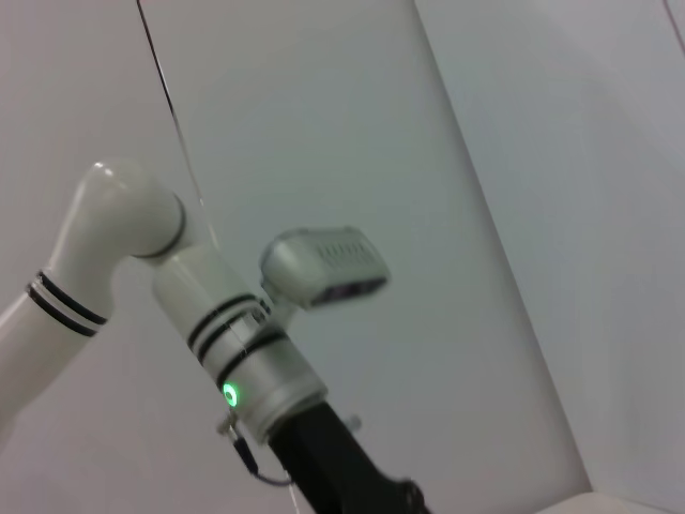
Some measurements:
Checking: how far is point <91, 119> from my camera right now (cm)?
Approximately 80.4 cm.
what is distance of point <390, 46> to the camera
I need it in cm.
Looks like 86.8 cm.
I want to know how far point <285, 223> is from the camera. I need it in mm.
Point <285, 223> sits about 842 mm away.
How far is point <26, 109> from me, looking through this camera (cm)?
About 78.9 cm.
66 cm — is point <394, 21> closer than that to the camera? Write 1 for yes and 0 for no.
0
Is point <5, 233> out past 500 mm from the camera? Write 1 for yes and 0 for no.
1
